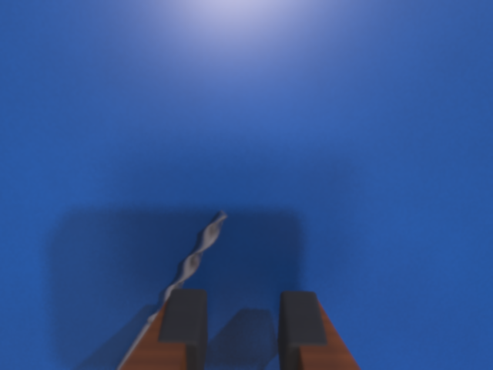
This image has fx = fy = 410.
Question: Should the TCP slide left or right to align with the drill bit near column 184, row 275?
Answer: left

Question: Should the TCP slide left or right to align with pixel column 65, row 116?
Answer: left

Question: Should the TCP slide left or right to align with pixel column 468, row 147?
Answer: right

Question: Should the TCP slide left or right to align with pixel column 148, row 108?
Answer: left

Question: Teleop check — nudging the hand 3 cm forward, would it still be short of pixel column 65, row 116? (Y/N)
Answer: N

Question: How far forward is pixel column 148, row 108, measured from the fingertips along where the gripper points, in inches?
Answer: 0.6 in

